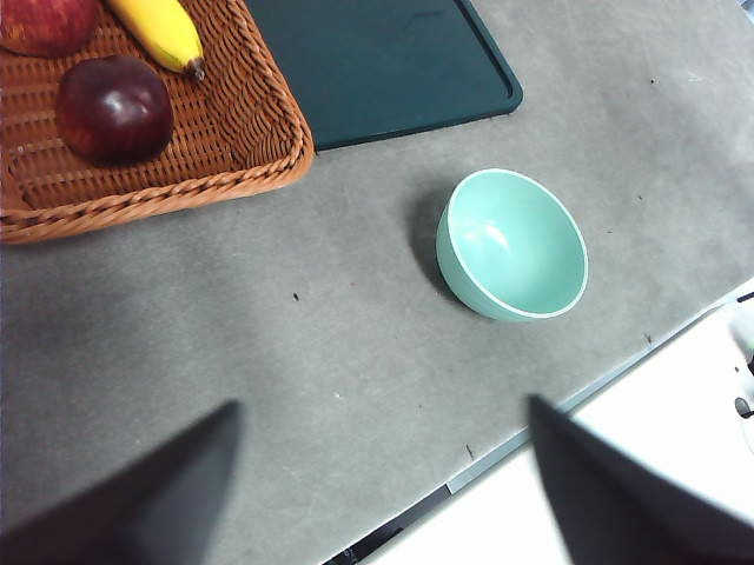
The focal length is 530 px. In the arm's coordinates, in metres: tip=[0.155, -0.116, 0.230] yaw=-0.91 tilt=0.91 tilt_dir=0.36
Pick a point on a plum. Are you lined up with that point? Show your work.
Plum: pixel (116, 107)
Going straight down, the gripper lands at: (253, 509)
Gap right in the picture ≈ -0.105 m
Gap up in the picture ≈ 0.188 m
Picture right, in the arm's axes = (cos(yaw), sin(yaw)) = (cos(-0.91), sin(-0.91)) = (0.614, -0.790)
Picture up, in the arm's axes = (-sin(yaw), cos(yaw)) = (0.790, 0.614)
Move = gap right × picture right + gap up × picture up = -0.105 × (0.614, -0.790) + 0.188 × (0.790, 0.614) = (0.084, 0.198) m
Goal = tip + move = (0.155, -0.116) + (0.084, 0.198) = (0.239, 0.082) m
Distance to move = √(0.084² + 0.198²) = 0.215 m
Lined up (within 0.02 m)? 0.215 ≥ 0.02, so no
